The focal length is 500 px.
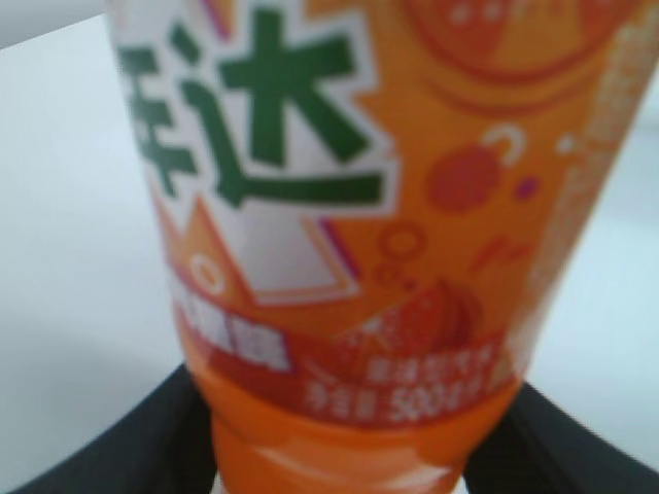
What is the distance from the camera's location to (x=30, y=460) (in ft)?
0.503

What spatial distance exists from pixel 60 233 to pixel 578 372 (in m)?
0.225

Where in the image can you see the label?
[340, 258]

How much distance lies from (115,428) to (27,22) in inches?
20.10

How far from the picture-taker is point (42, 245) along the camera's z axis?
228 millimetres

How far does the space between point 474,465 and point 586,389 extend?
0.100 meters

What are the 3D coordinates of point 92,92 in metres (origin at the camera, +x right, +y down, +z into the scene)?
(-0.161, -0.094, 0.347)

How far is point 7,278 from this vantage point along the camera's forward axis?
211 mm

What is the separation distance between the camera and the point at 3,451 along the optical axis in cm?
15.5

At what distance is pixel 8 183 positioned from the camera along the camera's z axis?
10.34 inches

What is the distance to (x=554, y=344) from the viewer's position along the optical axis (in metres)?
0.194

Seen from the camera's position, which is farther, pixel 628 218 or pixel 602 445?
pixel 628 218

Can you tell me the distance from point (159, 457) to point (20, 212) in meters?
0.212

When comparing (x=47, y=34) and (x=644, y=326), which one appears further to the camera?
(x=47, y=34)

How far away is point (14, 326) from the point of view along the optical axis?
192 millimetres

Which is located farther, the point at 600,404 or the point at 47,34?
the point at 47,34

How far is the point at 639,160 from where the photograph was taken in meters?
0.298

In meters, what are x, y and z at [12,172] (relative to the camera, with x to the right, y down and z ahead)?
(-0.168, -0.031, 0.271)
